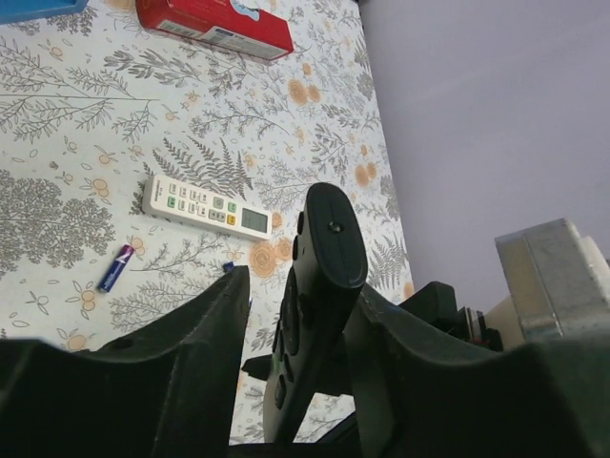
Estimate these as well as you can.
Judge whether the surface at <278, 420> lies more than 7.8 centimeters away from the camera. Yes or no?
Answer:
yes
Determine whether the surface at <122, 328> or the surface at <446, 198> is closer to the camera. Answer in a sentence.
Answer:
The surface at <122, 328> is closest.
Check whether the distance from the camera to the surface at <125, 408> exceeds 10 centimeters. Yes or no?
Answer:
no
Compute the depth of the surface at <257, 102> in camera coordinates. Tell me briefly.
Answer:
Close to 49 centimeters.
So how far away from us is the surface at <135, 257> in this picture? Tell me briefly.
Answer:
Roughly 34 centimeters.
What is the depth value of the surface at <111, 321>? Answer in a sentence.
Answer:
That's 31 centimeters.
